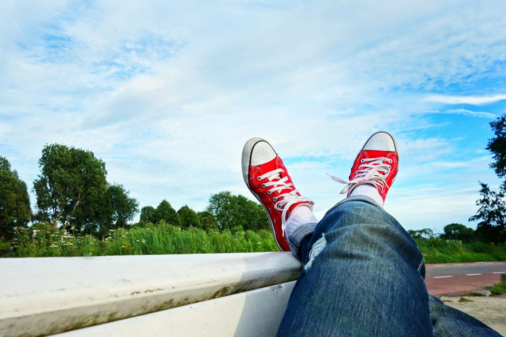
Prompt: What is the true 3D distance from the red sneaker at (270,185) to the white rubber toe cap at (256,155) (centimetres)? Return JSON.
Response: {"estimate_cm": 9}

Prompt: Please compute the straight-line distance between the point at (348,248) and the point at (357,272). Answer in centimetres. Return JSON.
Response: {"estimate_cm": 3}

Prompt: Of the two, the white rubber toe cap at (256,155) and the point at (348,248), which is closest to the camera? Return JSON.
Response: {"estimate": "point at (348,248)"}

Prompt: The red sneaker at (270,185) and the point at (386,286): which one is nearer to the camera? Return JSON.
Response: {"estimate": "point at (386,286)"}

